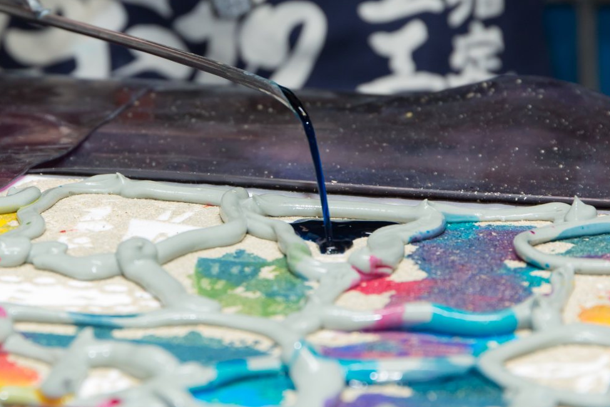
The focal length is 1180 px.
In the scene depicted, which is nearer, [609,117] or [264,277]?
[264,277]

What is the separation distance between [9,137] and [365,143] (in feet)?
1.11

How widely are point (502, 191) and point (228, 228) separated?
0.24 metres

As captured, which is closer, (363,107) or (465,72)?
(363,107)

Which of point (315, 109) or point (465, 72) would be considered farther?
point (465, 72)

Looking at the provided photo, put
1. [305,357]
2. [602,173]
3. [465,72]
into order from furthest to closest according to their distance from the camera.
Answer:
[465,72] → [602,173] → [305,357]

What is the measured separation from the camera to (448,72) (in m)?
1.45

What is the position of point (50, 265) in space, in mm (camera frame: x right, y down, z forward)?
(-181, 44, 832)

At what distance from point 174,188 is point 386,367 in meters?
0.33

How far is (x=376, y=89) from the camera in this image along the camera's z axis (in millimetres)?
1430

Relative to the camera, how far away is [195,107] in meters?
1.22

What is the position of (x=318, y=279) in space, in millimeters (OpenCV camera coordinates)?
(9, 53, 826)

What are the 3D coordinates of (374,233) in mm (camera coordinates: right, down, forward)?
(52, 23, 904)

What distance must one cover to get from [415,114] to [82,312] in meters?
0.51

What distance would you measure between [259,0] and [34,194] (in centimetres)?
59

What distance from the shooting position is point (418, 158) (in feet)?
3.53

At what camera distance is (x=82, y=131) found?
1129 mm

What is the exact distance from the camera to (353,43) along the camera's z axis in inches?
56.7

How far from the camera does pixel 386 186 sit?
997mm

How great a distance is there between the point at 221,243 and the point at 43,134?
31 cm

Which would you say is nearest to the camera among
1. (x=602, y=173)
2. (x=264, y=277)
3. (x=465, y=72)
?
(x=264, y=277)

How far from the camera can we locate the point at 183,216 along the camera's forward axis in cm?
94

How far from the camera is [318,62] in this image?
1457 millimetres
